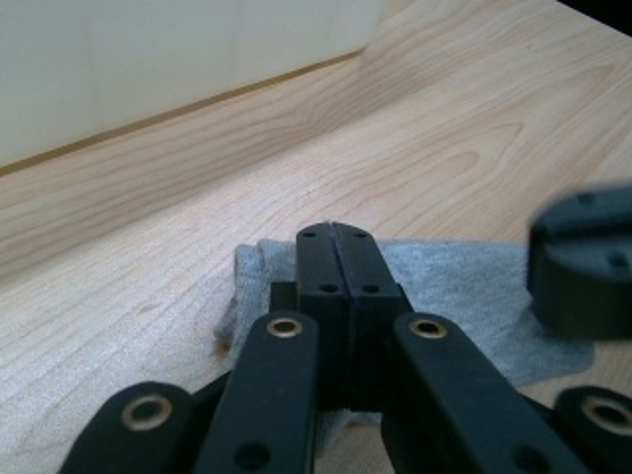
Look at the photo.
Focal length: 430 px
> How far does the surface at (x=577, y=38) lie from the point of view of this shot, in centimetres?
33.8 centimetres
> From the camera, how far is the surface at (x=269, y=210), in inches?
6.0 inches
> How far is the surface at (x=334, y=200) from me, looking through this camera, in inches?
6.4 inches
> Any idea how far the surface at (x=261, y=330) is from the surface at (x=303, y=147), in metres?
0.122 metres
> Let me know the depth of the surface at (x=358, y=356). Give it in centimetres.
7.9 centimetres
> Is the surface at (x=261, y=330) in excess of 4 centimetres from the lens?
yes
